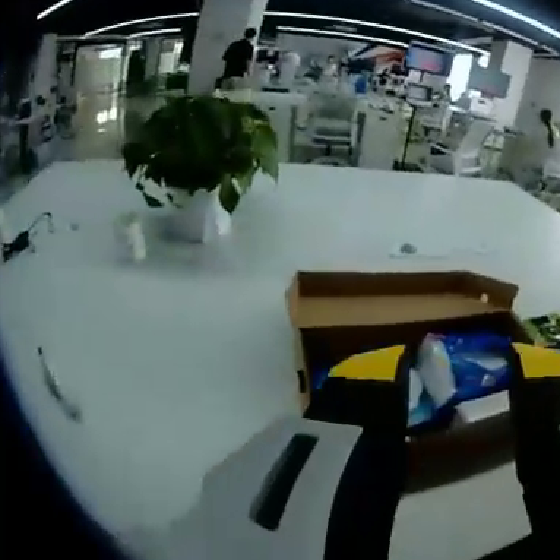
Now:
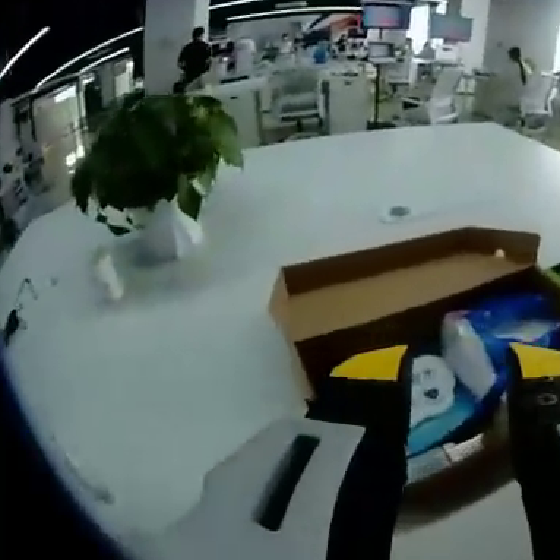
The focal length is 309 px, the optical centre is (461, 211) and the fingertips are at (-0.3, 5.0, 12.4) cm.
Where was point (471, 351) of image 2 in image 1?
[440, 367]
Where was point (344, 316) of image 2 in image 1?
[345, 318]
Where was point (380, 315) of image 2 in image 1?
[376, 322]
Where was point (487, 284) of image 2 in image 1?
[468, 317]
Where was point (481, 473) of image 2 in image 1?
[447, 462]
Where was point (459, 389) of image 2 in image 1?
[424, 396]
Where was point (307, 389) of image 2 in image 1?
[302, 363]
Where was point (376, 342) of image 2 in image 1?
[366, 345]
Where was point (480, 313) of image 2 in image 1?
[454, 339]
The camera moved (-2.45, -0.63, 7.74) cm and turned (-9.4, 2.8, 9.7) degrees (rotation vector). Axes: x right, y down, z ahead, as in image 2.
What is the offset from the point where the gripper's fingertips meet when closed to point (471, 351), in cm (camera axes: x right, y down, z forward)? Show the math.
In image 1: (440, 367)
Lens distortion: too large to triangulate
Depth: about 27.6 cm
Right of the camera: about 1.0 cm
Down from the camera: about 13.5 cm
From the fingertips = (right, down, depth) - fingertips = (1.0, 13.5, 27.6) - (-0.3, 5.0, 12.4) = (1.3, 8.5, 15.2) cm
Would the fingertips close on that exact spot? no
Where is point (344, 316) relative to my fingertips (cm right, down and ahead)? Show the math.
In image 1: (345, 318)
Lens distortion: too large to triangulate
Depth: about 28.7 cm
Right of the camera: about -12.0 cm
Down from the camera: about 10.8 cm
From the fingertips = (right, down, depth) - fingertips = (-12.0, 10.8, 28.7) - (-0.3, 5.0, 12.4) = (-11.7, 5.8, 16.3) cm
Would the fingertips close on that exact spot? no
